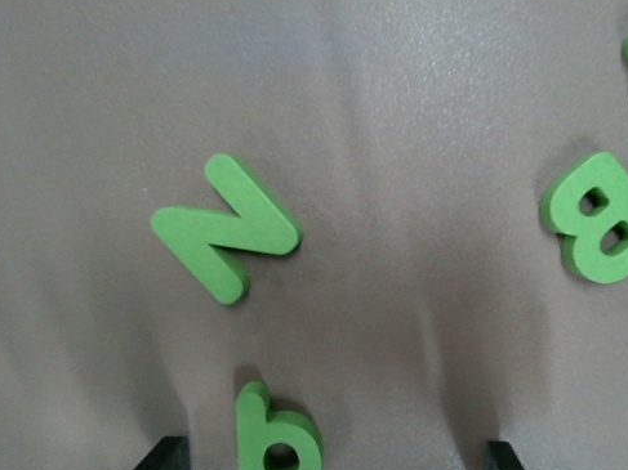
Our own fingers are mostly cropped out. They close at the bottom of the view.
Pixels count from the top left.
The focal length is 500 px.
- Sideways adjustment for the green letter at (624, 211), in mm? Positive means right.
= 77
